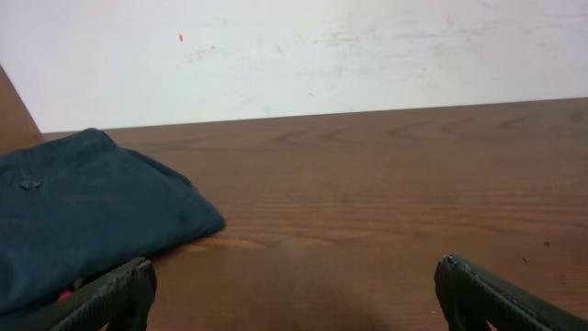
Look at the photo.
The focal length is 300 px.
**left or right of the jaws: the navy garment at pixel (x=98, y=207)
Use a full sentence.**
With respect to the fingers, the navy garment is located on the left.

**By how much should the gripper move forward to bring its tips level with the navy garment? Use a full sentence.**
The approach-axis offset between the TCP and the navy garment is 19.3 cm.

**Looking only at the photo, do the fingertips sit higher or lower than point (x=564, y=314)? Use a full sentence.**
The fingertips are higher in the photo.

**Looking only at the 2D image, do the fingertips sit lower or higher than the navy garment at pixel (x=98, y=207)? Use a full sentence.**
The fingertips are lower in the 2D image.

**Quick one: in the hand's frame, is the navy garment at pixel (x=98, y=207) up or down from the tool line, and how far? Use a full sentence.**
In the tool frame, the vertical correction needed to align with the navy garment at pixel (x=98, y=207) is 10.6 cm down.

